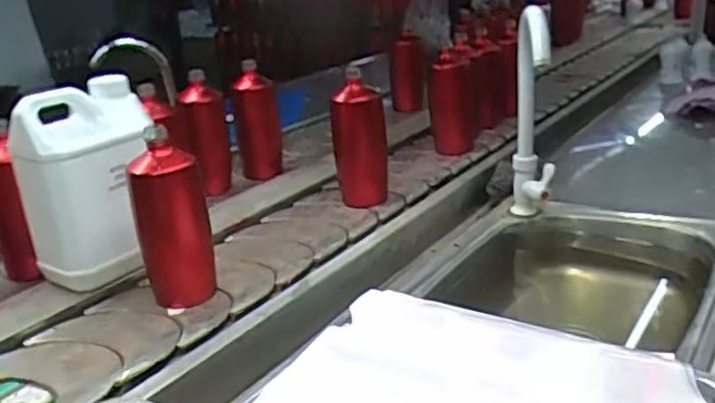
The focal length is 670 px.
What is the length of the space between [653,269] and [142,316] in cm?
69.1

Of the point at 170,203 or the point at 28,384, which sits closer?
the point at 28,384

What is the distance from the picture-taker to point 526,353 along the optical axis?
2.042ft

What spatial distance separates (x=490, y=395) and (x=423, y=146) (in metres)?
0.783

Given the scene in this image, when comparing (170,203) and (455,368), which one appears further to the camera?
(170,203)

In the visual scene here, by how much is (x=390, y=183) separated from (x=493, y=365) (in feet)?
1.833

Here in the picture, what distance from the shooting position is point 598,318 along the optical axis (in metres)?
1.044

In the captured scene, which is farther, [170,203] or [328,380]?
[170,203]

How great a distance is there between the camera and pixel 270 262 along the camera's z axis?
902 millimetres

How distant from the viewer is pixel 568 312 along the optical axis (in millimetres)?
1085

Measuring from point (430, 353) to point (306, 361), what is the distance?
123 millimetres

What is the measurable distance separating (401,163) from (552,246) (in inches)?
16.72

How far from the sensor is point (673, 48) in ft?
5.941

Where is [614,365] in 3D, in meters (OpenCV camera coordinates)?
(0.223, 0.142, 0.583)

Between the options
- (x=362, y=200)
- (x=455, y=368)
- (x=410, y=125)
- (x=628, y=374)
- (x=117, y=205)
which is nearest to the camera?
(x=628, y=374)

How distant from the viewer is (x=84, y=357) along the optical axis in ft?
2.330

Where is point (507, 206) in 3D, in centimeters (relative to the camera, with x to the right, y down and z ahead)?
(23.3, 0.8, 104.9)

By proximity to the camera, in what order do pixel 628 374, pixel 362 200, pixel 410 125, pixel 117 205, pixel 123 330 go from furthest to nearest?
pixel 410 125 > pixel 362 200 > pixel 117 205 > pixel 123 330 > pixel 628 374

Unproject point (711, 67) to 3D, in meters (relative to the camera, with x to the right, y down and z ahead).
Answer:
(0.962, -0.364, 1.831)

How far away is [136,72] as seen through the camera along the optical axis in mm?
1469

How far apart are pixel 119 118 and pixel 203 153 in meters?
0.428

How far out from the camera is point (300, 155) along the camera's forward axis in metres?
1.472

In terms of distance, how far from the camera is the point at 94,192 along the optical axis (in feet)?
2.684
